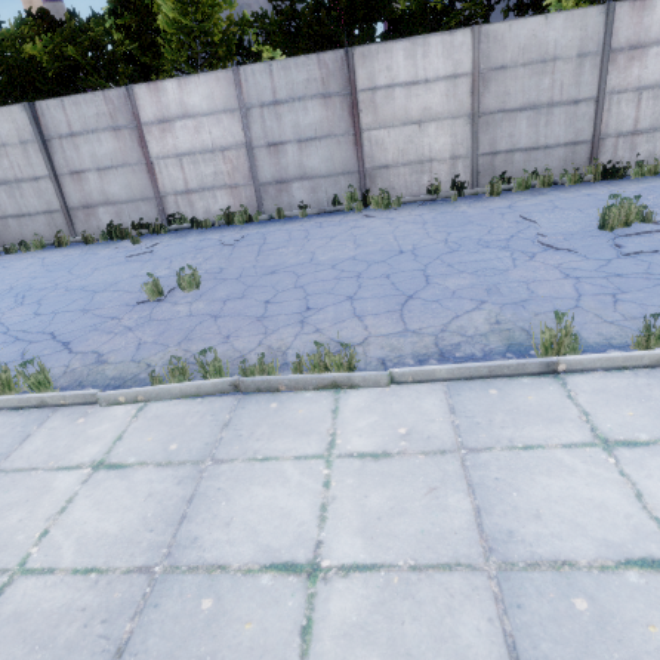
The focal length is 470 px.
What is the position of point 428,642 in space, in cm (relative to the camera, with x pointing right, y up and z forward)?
(49, -155, 232)

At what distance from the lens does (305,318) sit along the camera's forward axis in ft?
20.6

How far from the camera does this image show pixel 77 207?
13.8 metres

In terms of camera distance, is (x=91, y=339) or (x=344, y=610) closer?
(x=344, y=610)

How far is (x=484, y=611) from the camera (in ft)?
7.96

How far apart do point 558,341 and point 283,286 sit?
4.37 meters

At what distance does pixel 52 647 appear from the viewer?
2.54 metres

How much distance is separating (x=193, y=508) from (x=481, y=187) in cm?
1165

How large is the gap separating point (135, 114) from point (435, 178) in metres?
8.16

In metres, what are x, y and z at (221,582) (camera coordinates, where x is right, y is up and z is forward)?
(-0.65, -1.50, 2.78)

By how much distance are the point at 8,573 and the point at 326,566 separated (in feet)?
6.91

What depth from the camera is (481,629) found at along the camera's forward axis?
235 centimetres

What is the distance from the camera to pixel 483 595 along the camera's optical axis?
251 cm

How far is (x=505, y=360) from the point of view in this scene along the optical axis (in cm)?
467

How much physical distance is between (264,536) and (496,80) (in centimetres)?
1198

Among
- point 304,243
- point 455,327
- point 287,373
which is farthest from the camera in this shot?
point 304,243

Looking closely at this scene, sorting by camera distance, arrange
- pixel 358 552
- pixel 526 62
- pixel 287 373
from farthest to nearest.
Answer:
pixel 526 62 > pixel 287 373 > pixel 358 552

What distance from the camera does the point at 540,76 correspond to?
11.4 metres

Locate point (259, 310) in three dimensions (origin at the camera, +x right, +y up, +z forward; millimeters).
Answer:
(-1017, 280, 6817)

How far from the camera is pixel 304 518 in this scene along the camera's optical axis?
10.3 ft

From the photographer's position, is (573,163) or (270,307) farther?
(573,163)

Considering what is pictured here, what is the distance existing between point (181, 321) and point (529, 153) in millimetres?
9963

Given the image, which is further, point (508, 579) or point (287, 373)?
point (287, 373)
